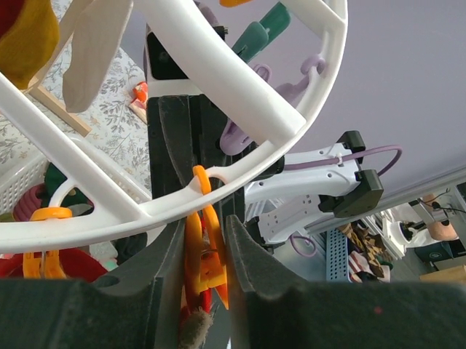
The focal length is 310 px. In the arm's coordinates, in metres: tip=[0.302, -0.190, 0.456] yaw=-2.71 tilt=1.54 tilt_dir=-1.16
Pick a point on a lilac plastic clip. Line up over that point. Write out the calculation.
Lilac plastic clip: at (235, 141)
Where the gripper would land: (7, 345)
Gap right in the image ≈ 0.032 m
Gap up in the image ≈ 0.078 m
Image right, in the arm's axes = (cos(yaw), sin(yaw)) = (cos(-2.71), sin(-2.71)) = (-0.908, -0.418)
Image up, in the arm's axes = (-sin(yaw), cos(yaw)) = (0.418, -0.908)
Move = gap right * image right + gap up * image up = 0.032 * (-0.908, -0.418) + 0.078 * (0.418, -0.908) = (0.004, -0.084) m
Target = tip + move = (0.302, -0.190) + (0.004, -0.084) = (0.306, -0.274) m
Distance to move = sqrt(0.004^2 + (-0.084)^2) = 0.084 m
Lined up to begin with (within 0.02 m)? 0.084 >= 0.02, so no
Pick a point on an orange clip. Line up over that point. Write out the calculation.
Orange clip: at (205, 259)
Where the gripper would land: (7, 345)
Gap right in the image ≈ -0.001 m
Gap up in the image ≈ -0.022 m, after correcting for the viewing angle (in raw pixels, the point is above the landing spot)
Image right, in the arm's axes = (cos(yaw), sin(yaw)) = (cos(-2.71), sin(-2.71)) = (-0.908, -0.418)
Image up, in the arm's axes = (-sin(yaw), cos(yaw)) = (0.418, -0.908)
Move = gap right * image right + gap up * image up = -0.001 * (-0.908, -0.418) + (-0.022) * (0.418, -0.908) = (-0.008, 0.020) m
Target = tip + move = (0.302, -0.190) + (-0.008, 0.020) = (0.294, -0.170) m
Distance to move = sqrt((-0.008)^2 + 0.020^2) = 0.022 m
Lined up to begin with (within 0.02 m)? 0.022 >= 0.02, so no
